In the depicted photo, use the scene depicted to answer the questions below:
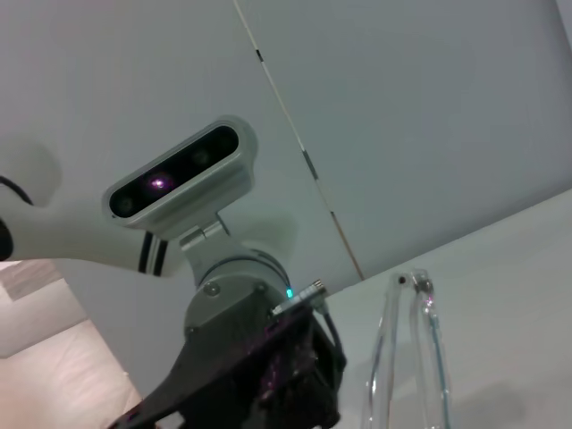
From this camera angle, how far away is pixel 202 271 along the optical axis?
1.134 ft

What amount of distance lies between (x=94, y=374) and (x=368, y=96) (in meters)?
2.756

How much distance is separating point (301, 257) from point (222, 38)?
311mm

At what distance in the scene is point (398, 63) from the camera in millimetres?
690

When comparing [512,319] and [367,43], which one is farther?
[367,43]

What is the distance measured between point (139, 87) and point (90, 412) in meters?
2.299

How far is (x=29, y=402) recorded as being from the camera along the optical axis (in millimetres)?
2977

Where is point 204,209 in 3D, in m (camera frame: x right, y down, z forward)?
(-0.053, -0.004, 0.324)

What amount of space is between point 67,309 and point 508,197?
3.962 m

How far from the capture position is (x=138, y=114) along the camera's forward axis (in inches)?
27.30

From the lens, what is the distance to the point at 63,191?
72.2 centimetres

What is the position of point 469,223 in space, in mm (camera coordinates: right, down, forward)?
(249, 11, 763)

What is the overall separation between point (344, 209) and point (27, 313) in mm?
4136

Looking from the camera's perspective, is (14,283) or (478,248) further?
(14,283)

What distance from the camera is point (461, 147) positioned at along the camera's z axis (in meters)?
0.728

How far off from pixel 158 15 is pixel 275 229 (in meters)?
0.310

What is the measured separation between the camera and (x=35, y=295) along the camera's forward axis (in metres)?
4.350

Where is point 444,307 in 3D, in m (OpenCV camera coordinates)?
(0.174, 0.105, 0.619)

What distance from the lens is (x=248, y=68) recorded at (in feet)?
2.237

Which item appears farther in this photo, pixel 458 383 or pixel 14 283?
pixel 14 283

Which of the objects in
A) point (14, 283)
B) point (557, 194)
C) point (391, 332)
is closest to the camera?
point (391, 332)

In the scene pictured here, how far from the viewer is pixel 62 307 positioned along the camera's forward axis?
4.143 metres

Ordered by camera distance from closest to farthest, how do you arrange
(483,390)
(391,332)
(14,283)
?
(483,390), (391,332), (14,283)
